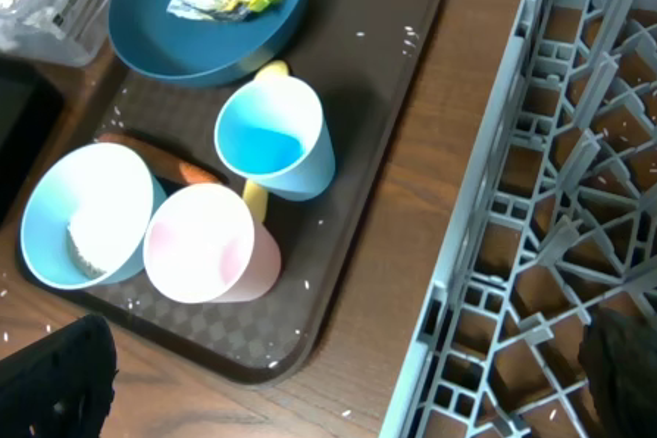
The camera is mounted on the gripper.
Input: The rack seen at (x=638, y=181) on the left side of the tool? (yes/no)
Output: No.
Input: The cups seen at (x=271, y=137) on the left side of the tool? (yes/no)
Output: Yes.
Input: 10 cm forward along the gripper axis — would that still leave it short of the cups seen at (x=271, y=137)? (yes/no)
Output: Yes.
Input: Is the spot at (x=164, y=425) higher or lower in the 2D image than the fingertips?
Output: In the 2D image, the spot at (x=164, y=425) appears lower than the fingertips.
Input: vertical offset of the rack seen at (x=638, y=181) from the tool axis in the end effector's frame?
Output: Move the gripper 6.9 cm down.
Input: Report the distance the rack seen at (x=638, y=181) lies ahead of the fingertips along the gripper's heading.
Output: Still 23.1 cm.
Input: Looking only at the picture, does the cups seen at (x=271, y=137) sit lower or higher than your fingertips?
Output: In the picture, the cups seen at (x=271, y=137) appears higher than the fingertips.
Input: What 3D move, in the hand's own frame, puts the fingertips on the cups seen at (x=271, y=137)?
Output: It's 5.5 cm left, 5.3 cm down and 27.7 cm forward in the gripper's frame.
